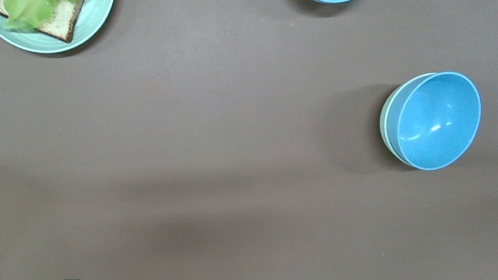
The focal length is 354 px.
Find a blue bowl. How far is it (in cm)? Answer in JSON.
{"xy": [434, 119], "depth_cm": 51.8}
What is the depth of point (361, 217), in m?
0.56
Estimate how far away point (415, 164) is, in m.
0.49
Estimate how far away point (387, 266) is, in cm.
57.5
